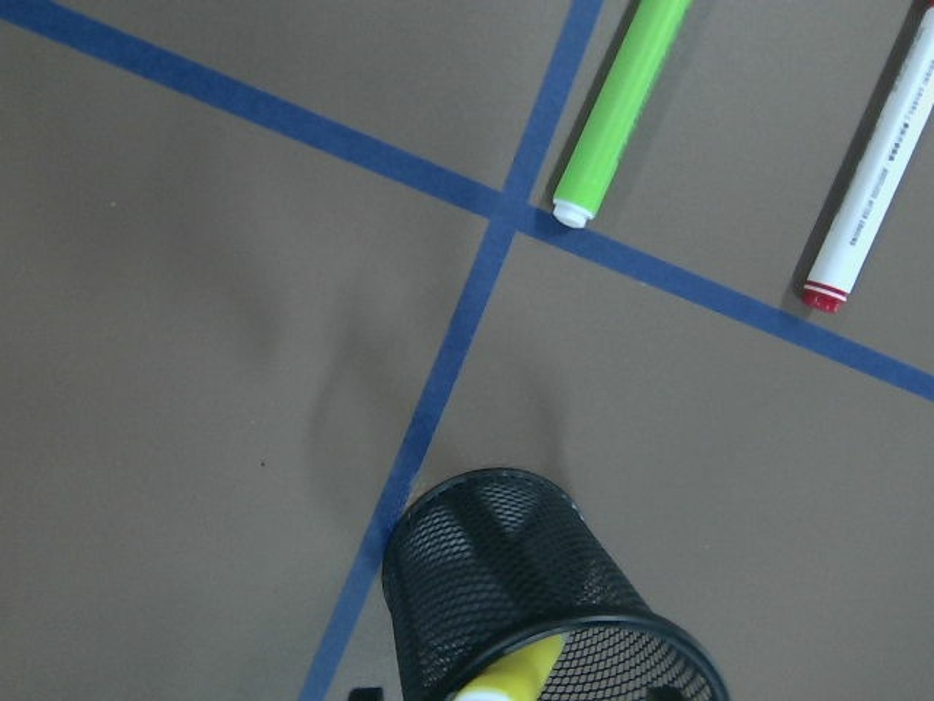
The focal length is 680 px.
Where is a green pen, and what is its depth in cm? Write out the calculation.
Position in the image: (585, 181)
Endpoints: (597, 99), (637, 117)
Size in the image = sqrt((637 - 597)^2 + (117 - 99)^2) = 44 px
Actual size: about 1.4 cm
Distance = focal length * actual size / size in the image = 680 * 1.4 / 44 = 21.6 cm
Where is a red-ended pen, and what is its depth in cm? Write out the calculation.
Position in the image: (907, 110)
Endpoints: (865, 150), (905, 168)
Size in the image = sqrt((905 - 865)^2 + (168 - 150)^2) = 44 px
Actual size: about 1.6 cm
Distance = focal length * actual size / size in the image = 680 * 1.6 / 44 = 24.7 cm
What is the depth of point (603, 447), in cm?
26.3
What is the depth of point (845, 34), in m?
0.243
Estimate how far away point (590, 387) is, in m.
0.256
